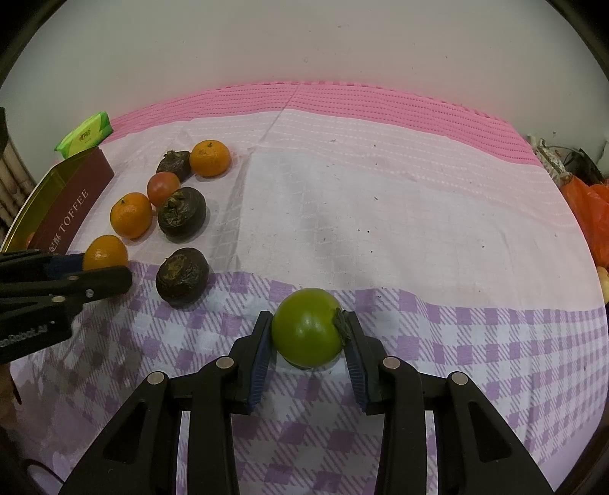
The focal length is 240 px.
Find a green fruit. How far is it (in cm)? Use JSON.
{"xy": [306, 328], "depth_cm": 9.3}
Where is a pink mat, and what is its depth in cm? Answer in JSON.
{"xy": [342, 99], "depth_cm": 29.9}
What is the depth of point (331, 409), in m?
0.100
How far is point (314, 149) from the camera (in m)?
0.212
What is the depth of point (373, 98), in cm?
30.0
